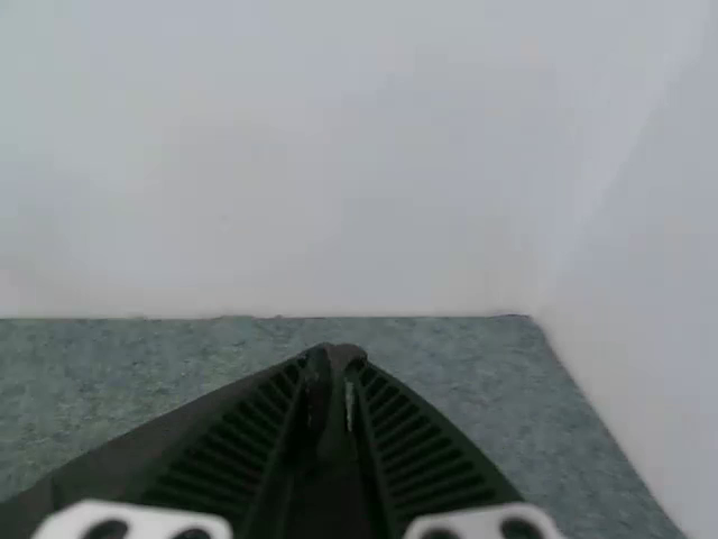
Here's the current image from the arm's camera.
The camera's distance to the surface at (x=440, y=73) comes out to 0.447 m.
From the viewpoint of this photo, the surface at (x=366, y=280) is 0.598 m away.
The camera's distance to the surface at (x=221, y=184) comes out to 0.473 m.
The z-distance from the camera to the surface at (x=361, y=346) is 0.558 m.
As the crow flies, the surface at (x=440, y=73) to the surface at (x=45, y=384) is 0.440 m.
